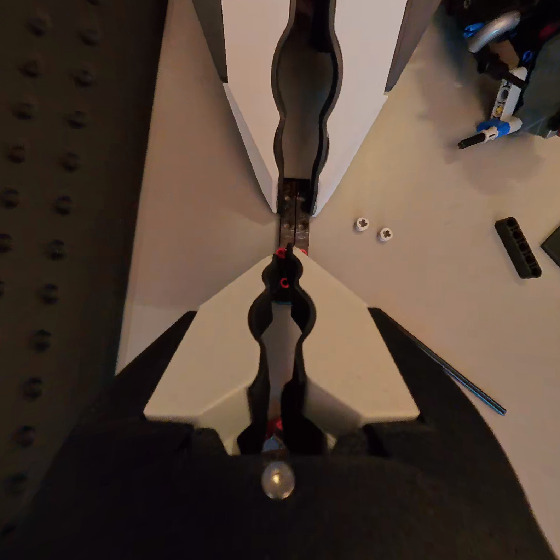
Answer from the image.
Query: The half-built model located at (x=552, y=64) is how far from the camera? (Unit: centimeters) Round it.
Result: ~14 centimeters
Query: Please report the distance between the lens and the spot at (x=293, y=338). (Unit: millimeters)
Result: ~162 millimeters
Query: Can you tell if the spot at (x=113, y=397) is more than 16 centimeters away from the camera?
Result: no
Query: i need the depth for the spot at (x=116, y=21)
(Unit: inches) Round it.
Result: ~6 inches
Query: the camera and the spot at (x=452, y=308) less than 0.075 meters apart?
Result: no
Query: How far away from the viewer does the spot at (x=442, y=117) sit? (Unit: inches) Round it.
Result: ~7 inches
